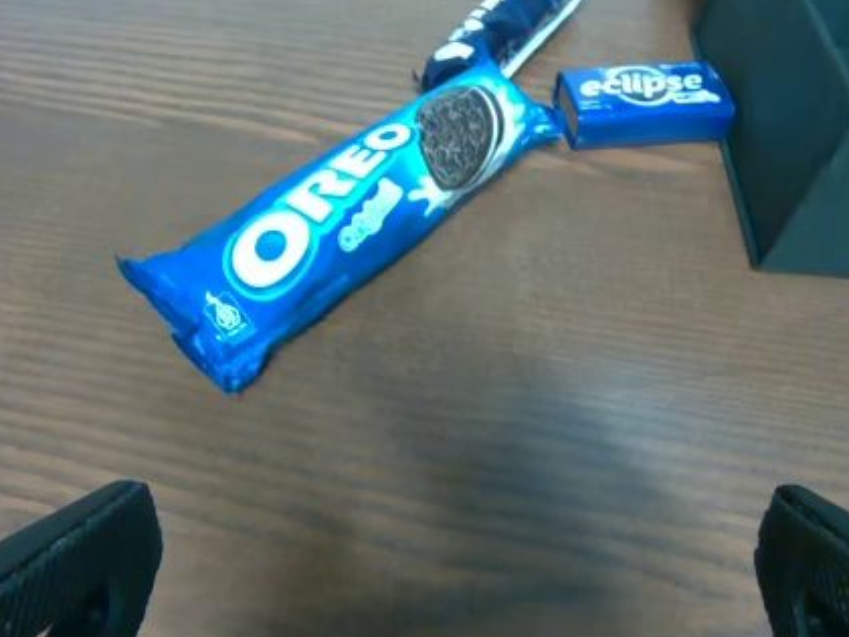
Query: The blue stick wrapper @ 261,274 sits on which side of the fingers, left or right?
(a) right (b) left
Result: (b) left
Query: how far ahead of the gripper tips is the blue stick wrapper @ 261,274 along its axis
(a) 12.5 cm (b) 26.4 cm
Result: (a) 12.5 cm
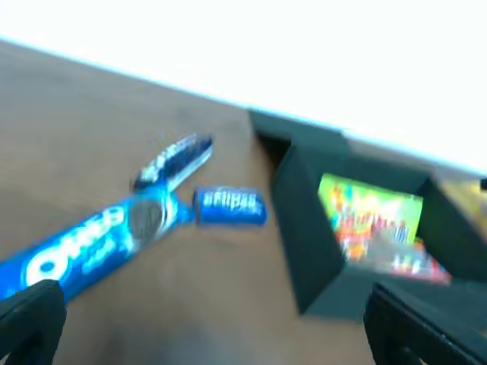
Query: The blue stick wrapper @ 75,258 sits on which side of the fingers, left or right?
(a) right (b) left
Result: (b) left
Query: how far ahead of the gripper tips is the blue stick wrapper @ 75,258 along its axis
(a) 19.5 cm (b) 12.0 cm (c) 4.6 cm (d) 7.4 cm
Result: (b) 12.0 cm
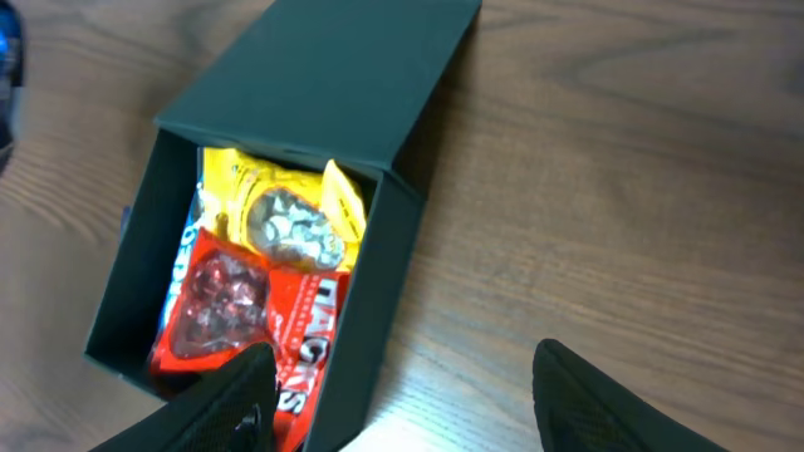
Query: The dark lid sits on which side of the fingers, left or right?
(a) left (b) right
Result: (a) left
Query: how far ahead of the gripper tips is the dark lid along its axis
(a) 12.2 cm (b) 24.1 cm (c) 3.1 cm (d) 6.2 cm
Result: (b) 24.1 cm
